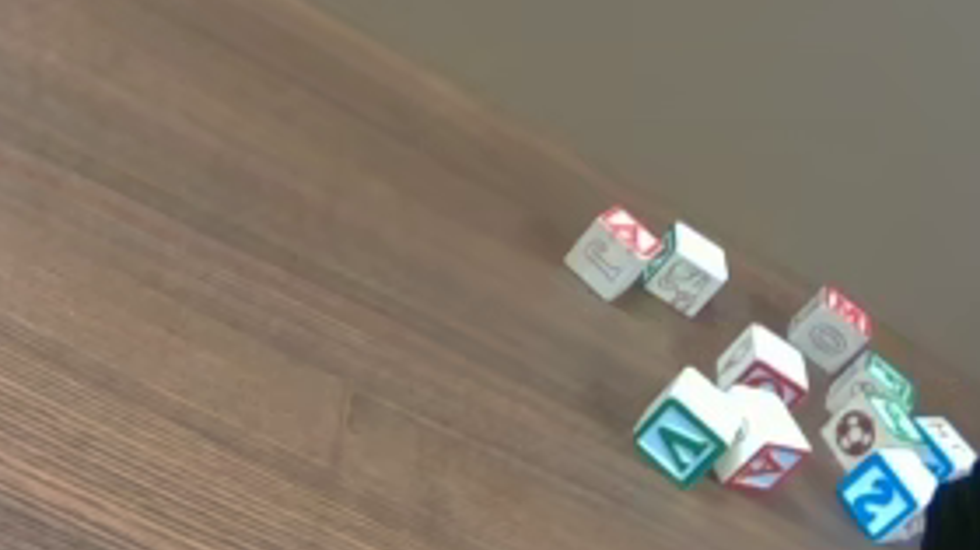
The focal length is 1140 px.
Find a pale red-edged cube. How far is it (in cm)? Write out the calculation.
Pixel: (771, 446)
Opposite edges: (756, 493), (771, 393)
Apparent size = √((771 - 756)² + (493 - 393)²) = 101 px
Real size ≈ 4.2 cm
Distance = focal length × real size / apparent size = 1140 × 4.2 / 101 = 47.4 cm
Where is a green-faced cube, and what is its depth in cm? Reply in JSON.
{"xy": [873, 380], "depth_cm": 56.5}
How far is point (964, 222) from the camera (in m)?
0.672
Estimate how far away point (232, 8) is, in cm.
57.0
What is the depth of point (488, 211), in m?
0.549
